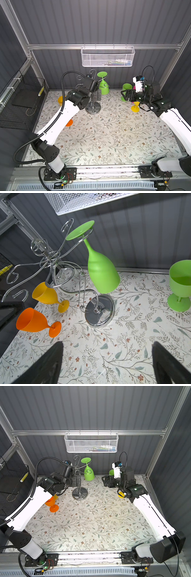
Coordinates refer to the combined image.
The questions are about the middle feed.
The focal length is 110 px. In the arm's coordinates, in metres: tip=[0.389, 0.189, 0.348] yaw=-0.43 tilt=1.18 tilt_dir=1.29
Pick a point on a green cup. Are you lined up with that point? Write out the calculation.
Green cup: pixel (186, 282)
Spot straight below the gripper: (142, 369)
Gap right in the image ≈ 0.191 m
Gap up in the image ≈ 0.201 m
Image right, in the arm's axes = (cos(yaw), sin(yaw)) = (cos(-0.43), sin(-0.43)) = (0.909, -0.417)
Image up, in the arm's axes = (-sin(yaw), cos(yaw)) = (0.417, 0.909)
Move = gap right * image right + gap up * image up = 0.191 * (0.909, -0.417) + 0.201 * (0.417, 0.909) = (0.257, 0.103) m
New position = tip + move = (0.389, 0.189) + (0.257, 0.103) = (0.646, 0.292) m
Distance to move = sqrt(0.257^2 + 0.103^2) = 0.277 m
Lined up (within 0.02 m)? 0.277 >= 0.02, so no
